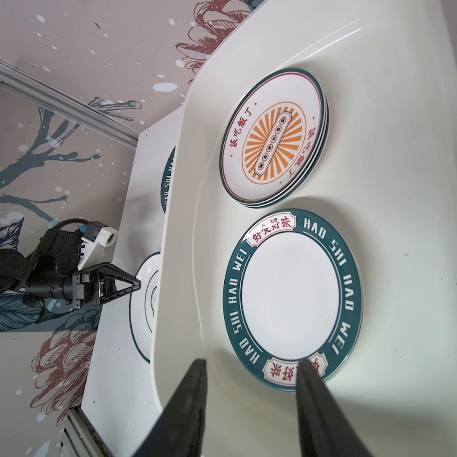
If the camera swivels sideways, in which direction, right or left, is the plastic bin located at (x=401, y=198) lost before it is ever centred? Left.
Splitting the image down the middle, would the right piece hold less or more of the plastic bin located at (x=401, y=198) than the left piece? More.
